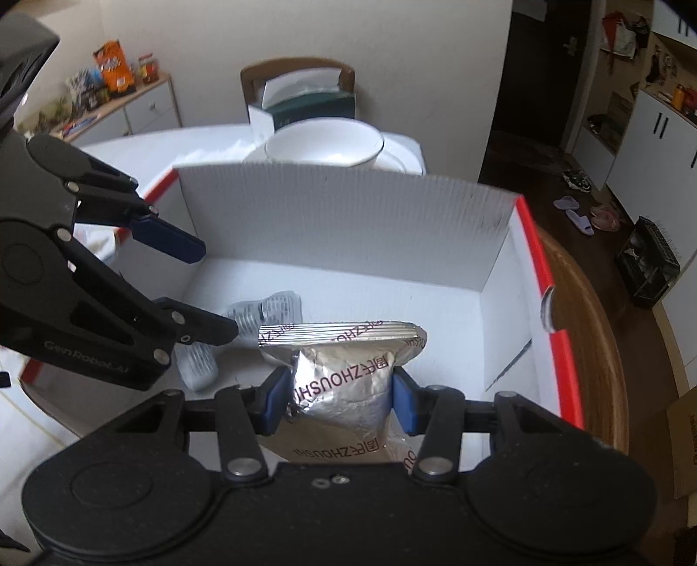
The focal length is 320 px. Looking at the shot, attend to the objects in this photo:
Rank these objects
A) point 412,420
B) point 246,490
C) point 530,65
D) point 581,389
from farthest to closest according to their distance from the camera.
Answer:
point 530,65
point 581,389
point 412,420
point 246,490

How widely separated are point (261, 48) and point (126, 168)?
0.79 meters

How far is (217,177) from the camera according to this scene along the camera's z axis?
0.770ft

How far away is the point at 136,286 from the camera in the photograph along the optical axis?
20.9 cm

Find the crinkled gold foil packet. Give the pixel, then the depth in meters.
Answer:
(343, 383), 0.130 meters

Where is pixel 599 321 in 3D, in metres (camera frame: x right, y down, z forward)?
(0.226, 0.021, 0.217)

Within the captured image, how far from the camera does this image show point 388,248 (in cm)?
26.3

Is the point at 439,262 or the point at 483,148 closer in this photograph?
the point at 439,262

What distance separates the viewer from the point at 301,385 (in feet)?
0.42

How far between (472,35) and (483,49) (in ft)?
0.20

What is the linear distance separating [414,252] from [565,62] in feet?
9.40

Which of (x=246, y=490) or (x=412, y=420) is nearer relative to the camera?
(x=246, y=490)

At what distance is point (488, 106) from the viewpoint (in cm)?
92.7

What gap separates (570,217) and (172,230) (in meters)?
2.10

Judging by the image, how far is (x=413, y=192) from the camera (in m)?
0.22

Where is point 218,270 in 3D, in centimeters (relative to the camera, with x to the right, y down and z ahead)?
(-11.9, -2.6, 29.8)

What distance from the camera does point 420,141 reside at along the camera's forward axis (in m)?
1.11

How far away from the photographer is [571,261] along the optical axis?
26.4 centimetres
